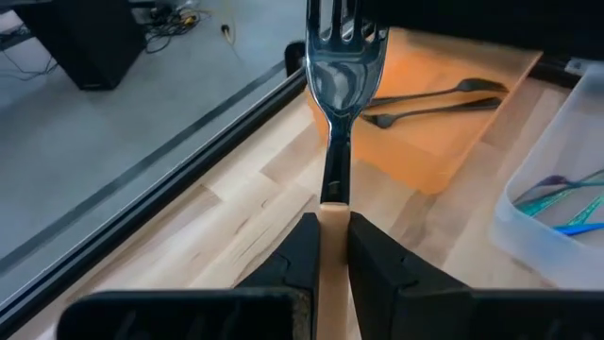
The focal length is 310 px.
Given the orange-handled fork located at (332, 112) and the orange tray located at (444, 142), return the one farther from the camera. Tell me briefly.
Answer: That's the orange tray.
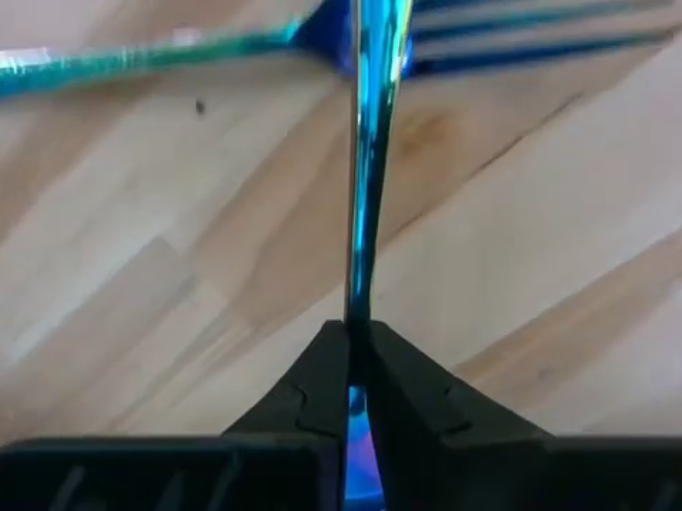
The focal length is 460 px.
Given the point at (309, 203) and the point at (368, 361), return the one farther from the camera. Tell me briefly.
Answer: That's the point at (309, 203).
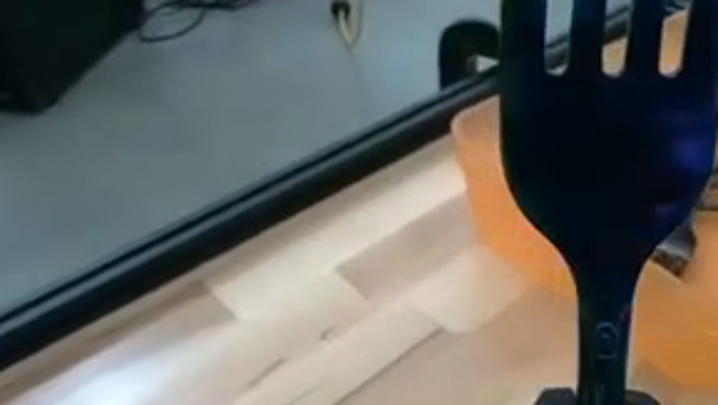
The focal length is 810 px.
Given the point at (75, 214) and the dark blue fork located at (597, 125), return the one farther from the camera. Tell me briefly.
Answer: That's the point at (75, 214).
